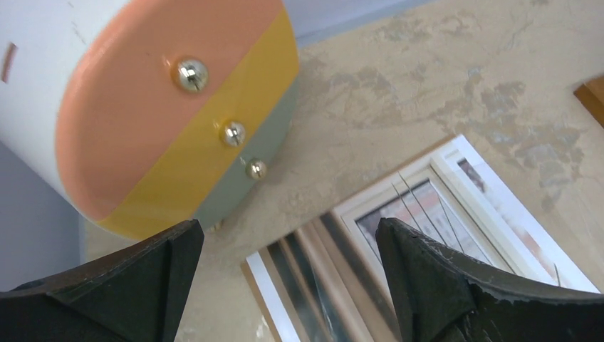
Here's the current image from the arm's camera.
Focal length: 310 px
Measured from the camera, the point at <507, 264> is 31.6 centimetres away.
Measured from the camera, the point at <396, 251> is 13.2 centimetres away.
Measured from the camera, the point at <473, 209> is 34.0 centimetres away.
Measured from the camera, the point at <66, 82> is 15.5 centimetres away.
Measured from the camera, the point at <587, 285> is 30.1 centimetres away.
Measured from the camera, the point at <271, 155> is 35.9 centimetres away.
